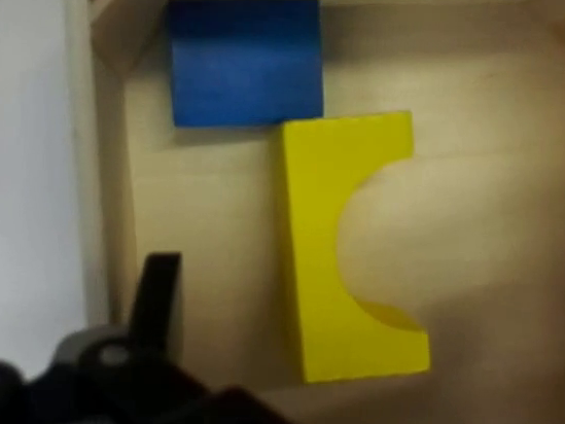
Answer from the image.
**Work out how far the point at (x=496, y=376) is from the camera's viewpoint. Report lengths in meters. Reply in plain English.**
The point at (x=496, y=376) has a depth from the camera of 0.219 meters.

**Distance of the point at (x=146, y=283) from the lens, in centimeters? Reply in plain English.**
The distance from the camera to the point at (x=146, y=283) is 14.0 centimeters.

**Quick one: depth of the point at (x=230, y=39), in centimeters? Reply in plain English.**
The camera sees the point at (x=230, y=39) at a depth of 17.4 centimeters.

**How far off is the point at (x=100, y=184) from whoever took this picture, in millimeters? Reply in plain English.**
In this image, the depth of the point at (x=100, y=184) is roughly 132 millimeters.

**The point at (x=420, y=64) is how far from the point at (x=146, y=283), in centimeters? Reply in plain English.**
The direct distance between the point at (x=146, y=283) and the point at (x=420, y=64) works out to 9.9 centimeters.

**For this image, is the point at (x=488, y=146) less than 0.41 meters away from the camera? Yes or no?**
yes

